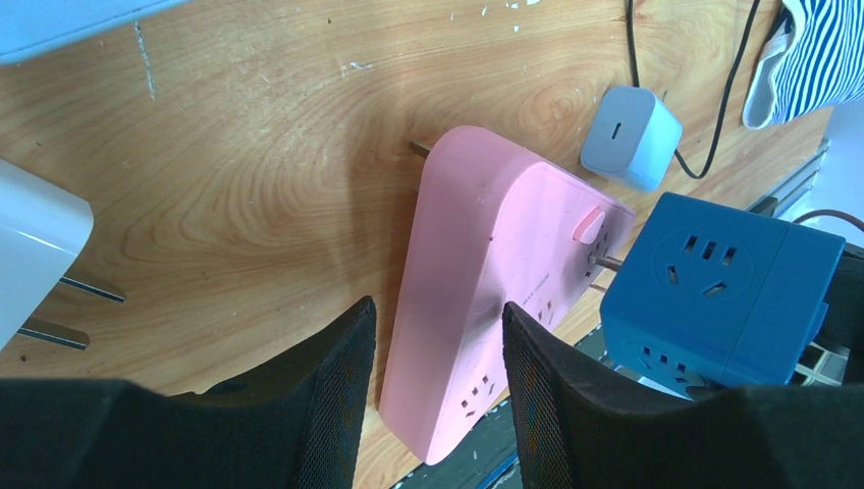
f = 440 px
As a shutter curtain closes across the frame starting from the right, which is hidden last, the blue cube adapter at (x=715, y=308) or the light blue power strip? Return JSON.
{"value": "the light blue power strip"}
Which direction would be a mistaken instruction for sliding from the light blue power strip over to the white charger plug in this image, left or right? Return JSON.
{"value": "left"}
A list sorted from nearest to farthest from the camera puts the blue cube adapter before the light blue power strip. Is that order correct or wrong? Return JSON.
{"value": "wrong"}
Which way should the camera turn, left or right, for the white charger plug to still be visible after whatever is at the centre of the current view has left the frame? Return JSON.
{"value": "right"}
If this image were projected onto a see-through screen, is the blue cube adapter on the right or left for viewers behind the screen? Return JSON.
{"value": "left"}
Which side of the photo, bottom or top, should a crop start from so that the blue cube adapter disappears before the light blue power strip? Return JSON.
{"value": "bottom"}
